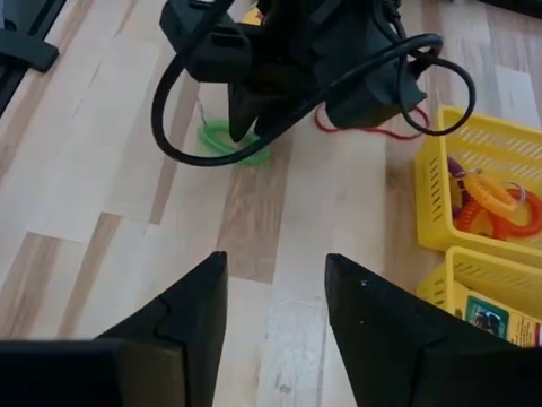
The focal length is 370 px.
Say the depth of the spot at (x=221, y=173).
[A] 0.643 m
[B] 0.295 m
[B]
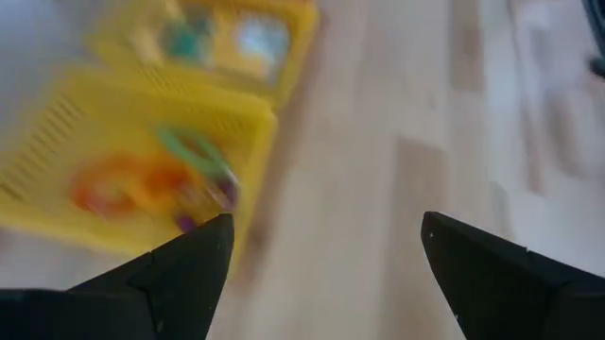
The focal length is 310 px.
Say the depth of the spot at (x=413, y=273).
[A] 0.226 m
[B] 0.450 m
[A]
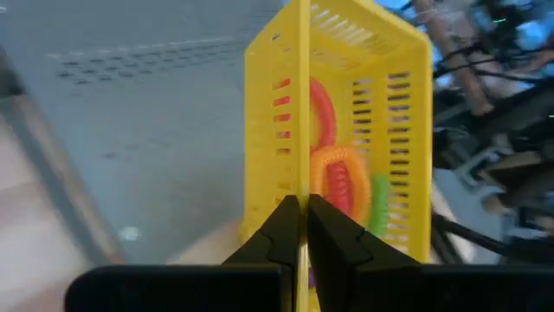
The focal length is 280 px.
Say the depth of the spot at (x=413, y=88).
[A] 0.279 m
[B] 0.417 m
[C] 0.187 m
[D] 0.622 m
[C]
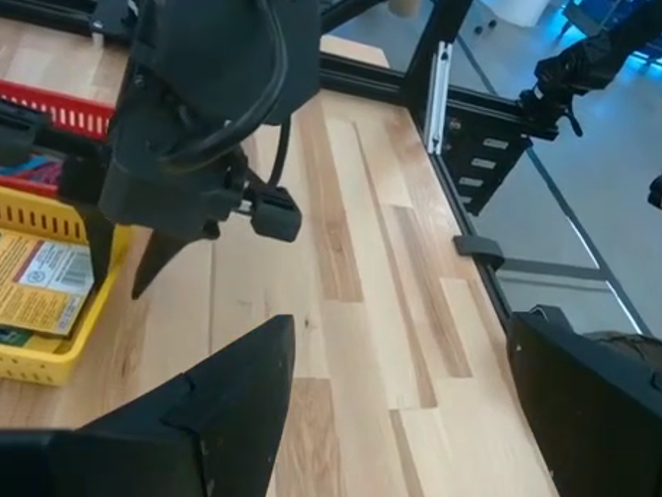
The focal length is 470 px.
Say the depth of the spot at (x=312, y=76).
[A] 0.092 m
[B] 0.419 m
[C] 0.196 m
[C]
